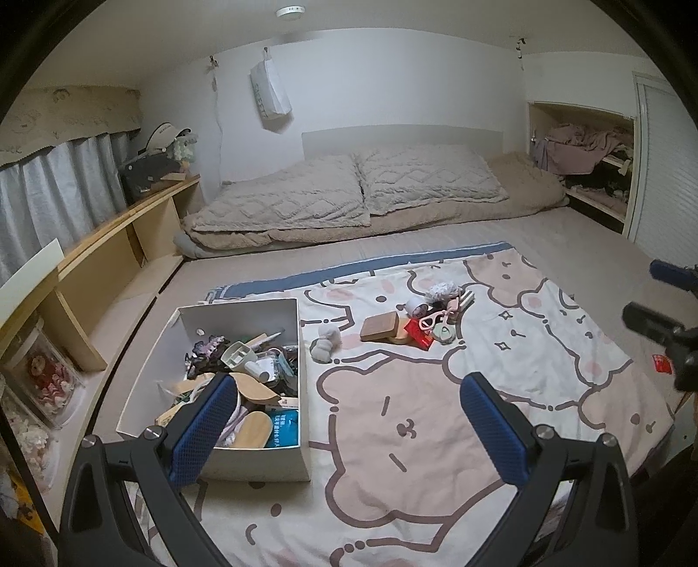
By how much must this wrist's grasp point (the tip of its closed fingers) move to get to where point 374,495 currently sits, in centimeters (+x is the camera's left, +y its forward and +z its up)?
(-3.5, 14.3, -21.6)

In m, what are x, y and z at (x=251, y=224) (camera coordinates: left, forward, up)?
(0.359, 0.941, 0.280)

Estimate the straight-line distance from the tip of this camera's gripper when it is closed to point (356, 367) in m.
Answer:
0.359

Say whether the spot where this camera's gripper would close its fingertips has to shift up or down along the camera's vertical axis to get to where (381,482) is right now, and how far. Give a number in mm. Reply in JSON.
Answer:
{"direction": "down", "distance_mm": 206}

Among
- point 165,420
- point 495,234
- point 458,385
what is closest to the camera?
point 165,420

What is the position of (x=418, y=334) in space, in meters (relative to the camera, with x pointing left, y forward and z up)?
(-0.139, 0.499, -0.068)

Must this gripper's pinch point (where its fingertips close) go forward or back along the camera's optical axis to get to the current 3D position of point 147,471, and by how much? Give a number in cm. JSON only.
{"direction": "back", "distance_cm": 8.5}

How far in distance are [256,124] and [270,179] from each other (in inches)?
12.71

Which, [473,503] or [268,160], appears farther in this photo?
[268,160]

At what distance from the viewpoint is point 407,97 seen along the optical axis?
1.049 metres

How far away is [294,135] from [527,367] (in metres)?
1.295

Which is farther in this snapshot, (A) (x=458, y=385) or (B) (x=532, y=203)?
(B) (x=532, y=203)

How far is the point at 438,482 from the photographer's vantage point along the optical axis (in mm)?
276

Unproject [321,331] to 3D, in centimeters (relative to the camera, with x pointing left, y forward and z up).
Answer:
(4.7, 51.1, -6.3)

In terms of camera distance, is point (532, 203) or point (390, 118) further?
point (390, 118)

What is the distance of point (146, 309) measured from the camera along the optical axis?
667 mm

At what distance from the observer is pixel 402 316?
0.574 metres

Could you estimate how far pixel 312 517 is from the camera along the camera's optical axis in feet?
0.828

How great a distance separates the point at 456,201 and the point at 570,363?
0.824 metres

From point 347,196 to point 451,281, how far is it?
0.557 meters

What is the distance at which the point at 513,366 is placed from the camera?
413 mm

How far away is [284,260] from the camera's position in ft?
2.937

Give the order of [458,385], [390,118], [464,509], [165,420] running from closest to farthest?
1. [464,509]
2. [165,420]
3. [458,385]
4. [390,118]

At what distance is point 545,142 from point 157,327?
2026mm

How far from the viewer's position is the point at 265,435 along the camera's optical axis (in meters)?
0.303

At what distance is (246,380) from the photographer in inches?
14.34

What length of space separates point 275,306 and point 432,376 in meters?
0.315
